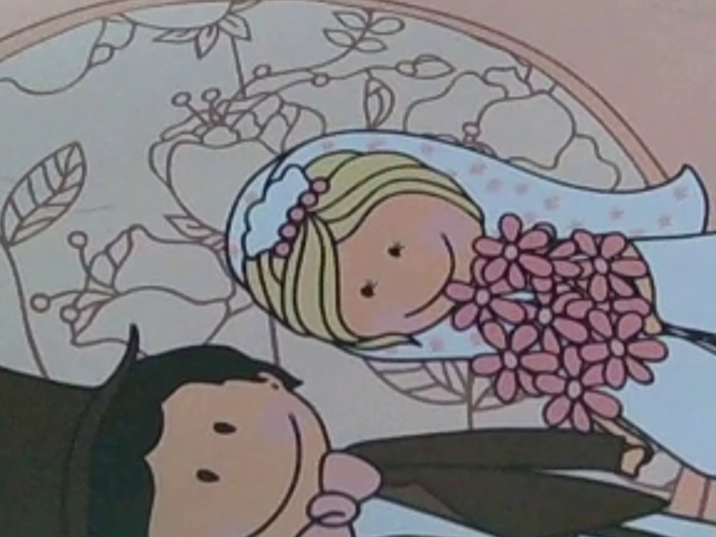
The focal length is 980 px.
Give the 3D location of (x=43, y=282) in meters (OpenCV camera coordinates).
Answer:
(-0.041, 0.002, 0.131)

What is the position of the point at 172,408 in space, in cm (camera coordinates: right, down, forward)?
(-2.2, 1.7, 12.0)

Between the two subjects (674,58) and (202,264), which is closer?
(202,264)

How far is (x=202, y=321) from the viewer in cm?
12.8

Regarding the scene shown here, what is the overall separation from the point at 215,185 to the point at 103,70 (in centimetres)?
3.0

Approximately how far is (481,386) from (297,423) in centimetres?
2.3

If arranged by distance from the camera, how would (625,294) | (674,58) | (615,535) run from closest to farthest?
(615,535), (625,294), (674,58)

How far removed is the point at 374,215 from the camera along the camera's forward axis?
0.452ft

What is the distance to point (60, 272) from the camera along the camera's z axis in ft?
0.434

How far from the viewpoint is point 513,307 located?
0.421 ft

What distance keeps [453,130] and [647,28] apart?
0.041 m

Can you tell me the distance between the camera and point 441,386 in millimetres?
121

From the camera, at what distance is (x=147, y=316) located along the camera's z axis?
12.8 centimetres

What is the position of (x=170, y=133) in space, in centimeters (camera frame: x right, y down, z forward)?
(-2.7, -1.9, 14.7)

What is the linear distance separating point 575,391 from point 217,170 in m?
0.060

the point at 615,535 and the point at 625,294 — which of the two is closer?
the point at 615,535

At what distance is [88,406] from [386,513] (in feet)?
0.127

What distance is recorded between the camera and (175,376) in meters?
0.122

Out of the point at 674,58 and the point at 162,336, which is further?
the point at 674,58

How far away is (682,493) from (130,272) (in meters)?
0.076

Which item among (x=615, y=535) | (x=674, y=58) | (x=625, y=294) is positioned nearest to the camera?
(x=615, y=535)

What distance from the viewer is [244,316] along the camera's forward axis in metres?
0.128

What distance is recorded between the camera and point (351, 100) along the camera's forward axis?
0.151 metres
